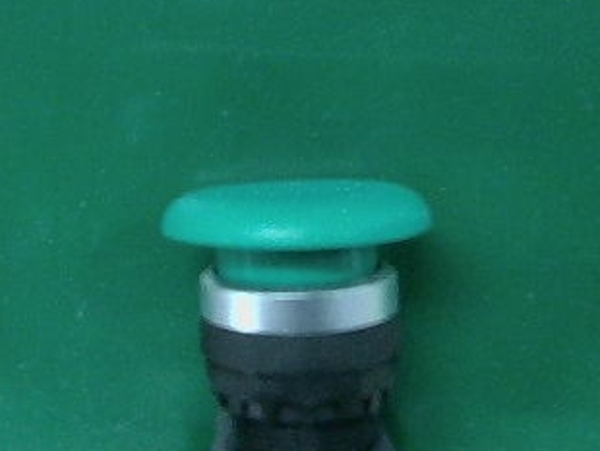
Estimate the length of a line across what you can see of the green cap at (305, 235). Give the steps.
True size: about 3.7 cm
Opposite edges: (165, 235), (417, 235)
Apparent size = 417 - 165 = 252 px
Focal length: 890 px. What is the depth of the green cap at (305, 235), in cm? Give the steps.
Depth = focal length * true size / apparent size = 890 * 3.7 / 252 = 13.1 cm
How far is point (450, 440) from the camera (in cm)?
15.0
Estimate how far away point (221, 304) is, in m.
0.13
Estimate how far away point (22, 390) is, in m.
0.15
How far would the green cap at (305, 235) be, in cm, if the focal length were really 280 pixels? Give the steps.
Depth = focal length * true size / apparent size = 280 * 3.7 / 252 = 4.1 cm
